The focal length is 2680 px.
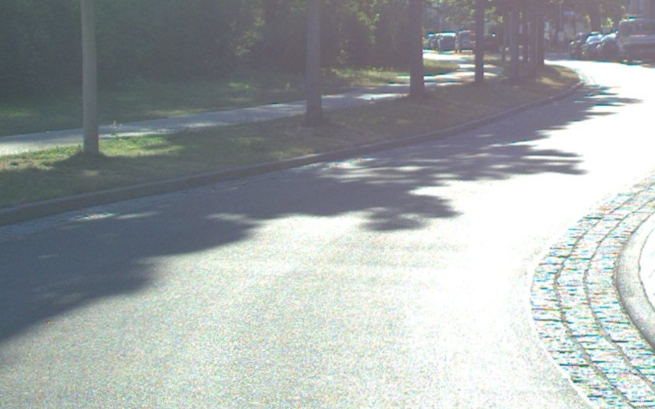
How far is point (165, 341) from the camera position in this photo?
12.7m

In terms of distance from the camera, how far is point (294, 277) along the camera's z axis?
615 inches

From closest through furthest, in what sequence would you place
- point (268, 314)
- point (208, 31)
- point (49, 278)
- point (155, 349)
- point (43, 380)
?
point (43, 380) → point (155, 349) → point (268, 314) → point (49, 278) → point (208, 31)

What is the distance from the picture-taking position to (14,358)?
12.2 metres

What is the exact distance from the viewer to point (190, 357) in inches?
473

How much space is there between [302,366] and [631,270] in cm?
512

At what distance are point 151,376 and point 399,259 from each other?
5507 mm

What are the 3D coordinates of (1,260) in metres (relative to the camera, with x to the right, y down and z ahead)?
(-2.04, 0.35, 17.01)

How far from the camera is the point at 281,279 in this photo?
15.6m

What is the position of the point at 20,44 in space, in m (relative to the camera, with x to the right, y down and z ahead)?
(-4.97, -2.58, 43.80)

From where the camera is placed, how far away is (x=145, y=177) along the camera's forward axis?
2460cm

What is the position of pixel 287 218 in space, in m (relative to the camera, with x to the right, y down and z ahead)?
(-0.30, 0.10, 19.95)

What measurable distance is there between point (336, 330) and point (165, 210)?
832 centimetres

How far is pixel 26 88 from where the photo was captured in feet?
145

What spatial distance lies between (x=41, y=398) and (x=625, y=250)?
7505mm

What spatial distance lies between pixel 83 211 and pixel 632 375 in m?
10.4

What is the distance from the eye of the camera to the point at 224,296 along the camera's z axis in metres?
14.6

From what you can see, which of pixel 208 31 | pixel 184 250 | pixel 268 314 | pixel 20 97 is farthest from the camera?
pixel 208 31

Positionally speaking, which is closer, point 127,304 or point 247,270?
point 127,304

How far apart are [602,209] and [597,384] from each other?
9691mm

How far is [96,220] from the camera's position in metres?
20.5

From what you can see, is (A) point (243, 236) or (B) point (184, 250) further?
(A) point (243, 236)

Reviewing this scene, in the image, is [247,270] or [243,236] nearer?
[247,270]
